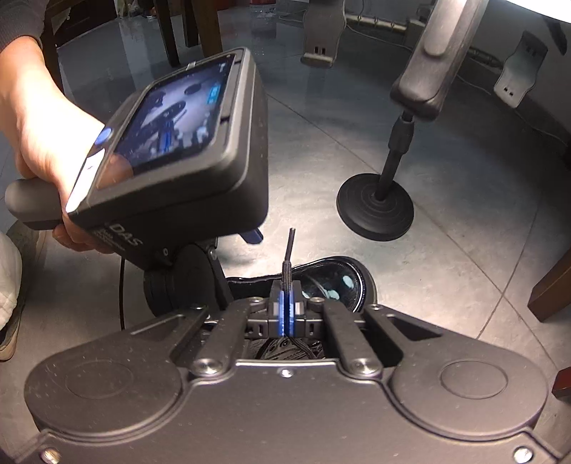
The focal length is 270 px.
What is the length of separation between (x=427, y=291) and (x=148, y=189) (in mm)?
276

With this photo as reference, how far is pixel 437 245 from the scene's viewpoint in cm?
28.8

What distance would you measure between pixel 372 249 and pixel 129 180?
269 mm

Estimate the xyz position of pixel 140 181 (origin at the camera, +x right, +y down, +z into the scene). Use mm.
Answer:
(-46, -15, 73)

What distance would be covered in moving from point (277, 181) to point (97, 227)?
298mm

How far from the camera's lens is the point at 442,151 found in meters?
0.40

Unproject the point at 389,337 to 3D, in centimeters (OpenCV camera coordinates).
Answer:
(2.8, 3.0, 6.6)

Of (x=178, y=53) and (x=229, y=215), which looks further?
(x=178, y=53)

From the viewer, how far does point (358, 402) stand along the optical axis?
44mm

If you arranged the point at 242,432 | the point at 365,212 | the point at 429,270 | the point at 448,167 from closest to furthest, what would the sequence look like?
the point at 242,432
the point at 429,270
the point at 365,212
the point at 448,167

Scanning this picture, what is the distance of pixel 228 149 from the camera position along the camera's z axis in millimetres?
70

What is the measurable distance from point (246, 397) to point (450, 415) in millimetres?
41

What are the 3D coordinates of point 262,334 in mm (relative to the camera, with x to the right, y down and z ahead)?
(-9, 40, 96)

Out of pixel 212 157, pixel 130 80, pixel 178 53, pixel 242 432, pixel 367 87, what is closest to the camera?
pixel 242 432

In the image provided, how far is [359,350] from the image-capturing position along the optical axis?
0.06 meters

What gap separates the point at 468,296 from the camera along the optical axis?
0.816 ft

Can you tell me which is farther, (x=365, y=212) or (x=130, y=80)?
(x=130, y=80)

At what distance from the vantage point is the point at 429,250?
0.934 feet

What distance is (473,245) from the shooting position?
0.29 metres

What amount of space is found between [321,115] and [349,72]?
23.9cm

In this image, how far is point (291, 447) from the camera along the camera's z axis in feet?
0.11

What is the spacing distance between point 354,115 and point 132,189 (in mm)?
458
